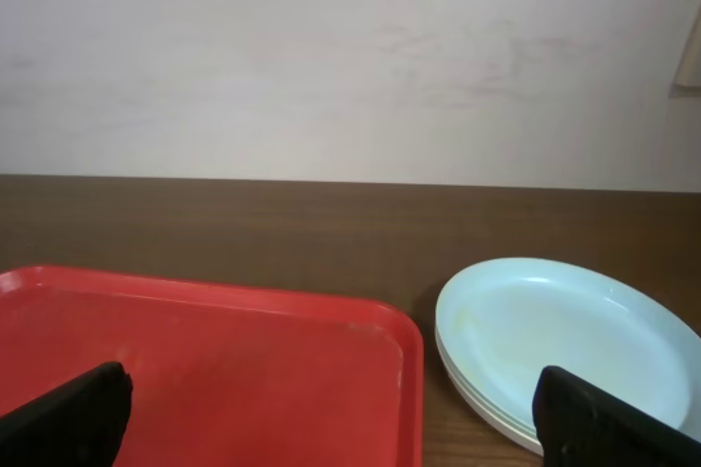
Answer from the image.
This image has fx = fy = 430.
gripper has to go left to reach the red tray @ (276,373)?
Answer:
yes
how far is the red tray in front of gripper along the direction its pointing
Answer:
That'd be 169 millimeters.
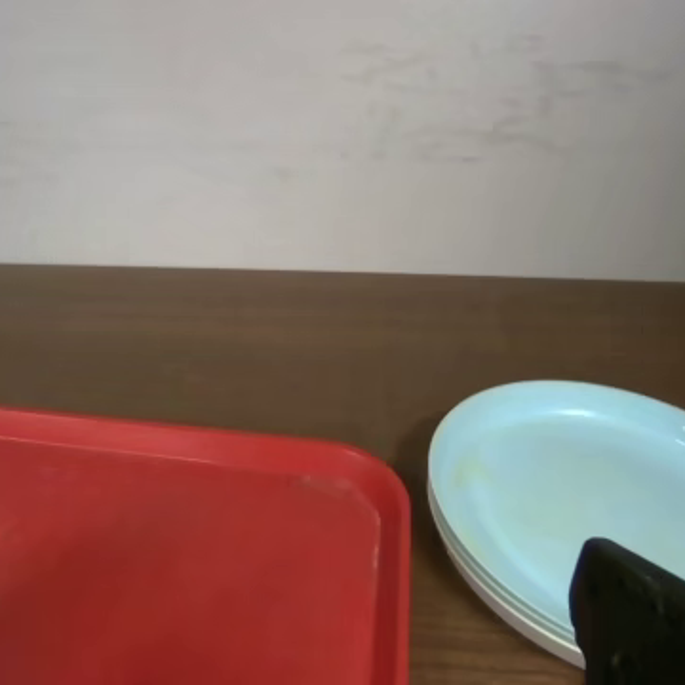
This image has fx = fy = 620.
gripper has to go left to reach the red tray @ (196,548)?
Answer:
yes
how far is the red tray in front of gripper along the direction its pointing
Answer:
That'd be 169 millimeters.
